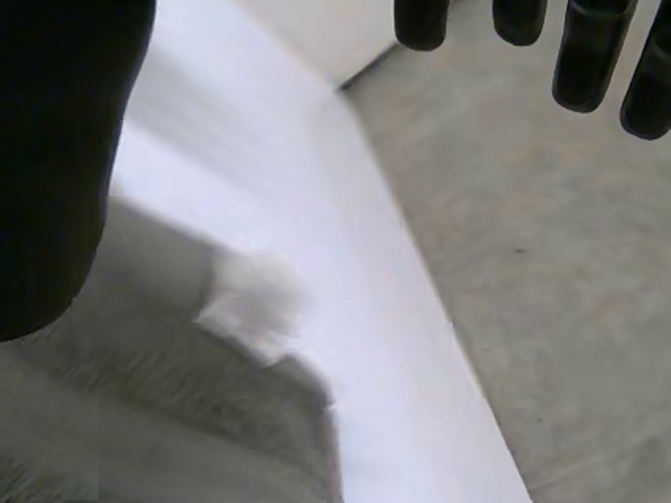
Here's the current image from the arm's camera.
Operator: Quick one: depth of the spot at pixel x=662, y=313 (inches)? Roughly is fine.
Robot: About 21 inches.
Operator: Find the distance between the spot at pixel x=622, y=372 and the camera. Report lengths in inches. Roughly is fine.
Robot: About 21 inches.
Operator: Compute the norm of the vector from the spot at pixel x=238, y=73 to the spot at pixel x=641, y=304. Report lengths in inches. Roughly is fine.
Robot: About 16 inches.
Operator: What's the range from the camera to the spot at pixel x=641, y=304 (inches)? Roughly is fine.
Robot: About 21 inches.
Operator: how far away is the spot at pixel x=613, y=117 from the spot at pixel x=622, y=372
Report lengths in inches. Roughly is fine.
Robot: About 10 inches.
